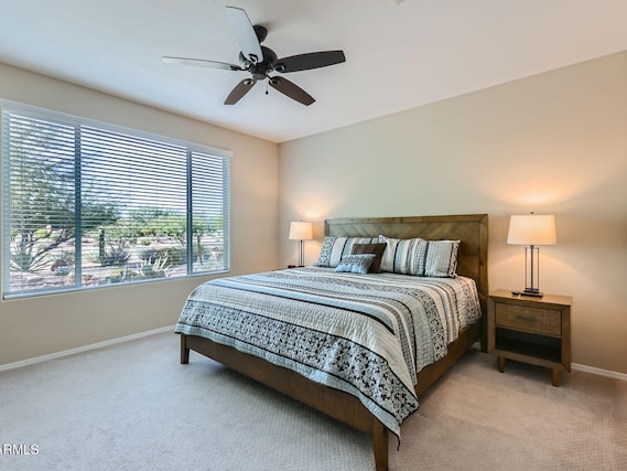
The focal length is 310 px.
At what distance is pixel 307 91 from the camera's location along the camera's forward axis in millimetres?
3248

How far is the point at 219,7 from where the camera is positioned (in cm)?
203

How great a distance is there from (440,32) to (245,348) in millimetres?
2691

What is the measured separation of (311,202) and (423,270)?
2.21 meters

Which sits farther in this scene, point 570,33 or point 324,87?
point 324,87

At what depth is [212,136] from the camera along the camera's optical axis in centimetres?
431

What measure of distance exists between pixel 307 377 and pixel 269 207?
361 cm

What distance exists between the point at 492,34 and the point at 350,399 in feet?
8.83

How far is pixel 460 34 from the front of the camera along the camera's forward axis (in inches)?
91.1

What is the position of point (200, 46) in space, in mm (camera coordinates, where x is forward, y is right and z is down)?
(2459, -902, -1491)

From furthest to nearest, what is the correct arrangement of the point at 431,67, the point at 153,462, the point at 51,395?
1. the point at 431,67
2. the point at 51,395
3. the point at 153,462

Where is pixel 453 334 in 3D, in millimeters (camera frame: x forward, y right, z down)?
(2470, 1097, 780)

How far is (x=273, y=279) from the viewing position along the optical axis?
285 centimetres

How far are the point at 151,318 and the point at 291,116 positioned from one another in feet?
9.91

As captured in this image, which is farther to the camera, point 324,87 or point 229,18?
point 324,87

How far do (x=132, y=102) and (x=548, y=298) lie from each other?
181 inches

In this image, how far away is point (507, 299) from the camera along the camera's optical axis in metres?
2.64

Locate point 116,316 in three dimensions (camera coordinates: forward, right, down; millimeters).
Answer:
(3398, -2170, 884)

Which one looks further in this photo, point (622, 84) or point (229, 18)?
point (622, 84)

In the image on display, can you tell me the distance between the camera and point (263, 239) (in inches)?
200

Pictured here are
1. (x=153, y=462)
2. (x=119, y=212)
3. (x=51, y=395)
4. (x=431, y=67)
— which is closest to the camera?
(x=153, y=462)

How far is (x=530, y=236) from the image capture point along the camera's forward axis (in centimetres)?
259

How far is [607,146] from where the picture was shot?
2.64 metres
